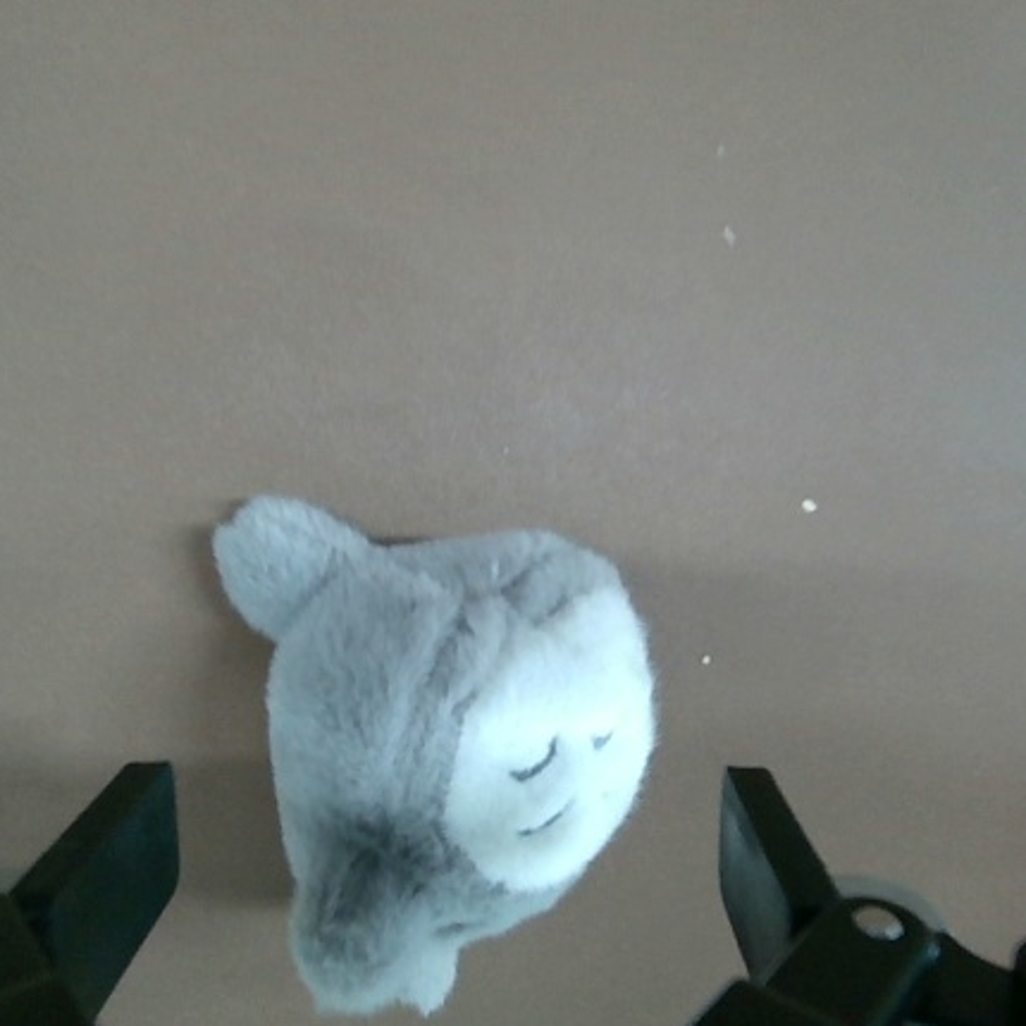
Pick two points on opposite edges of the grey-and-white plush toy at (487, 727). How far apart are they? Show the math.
Real size ≈ 7.5 cm
Endpoints: (272, 769), (653, 695)
Size in pixels = √((653 - 272)² + (769 - 695)²) = 388 px
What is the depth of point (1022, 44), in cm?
31.6
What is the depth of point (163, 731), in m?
0.210
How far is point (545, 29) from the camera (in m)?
0.247
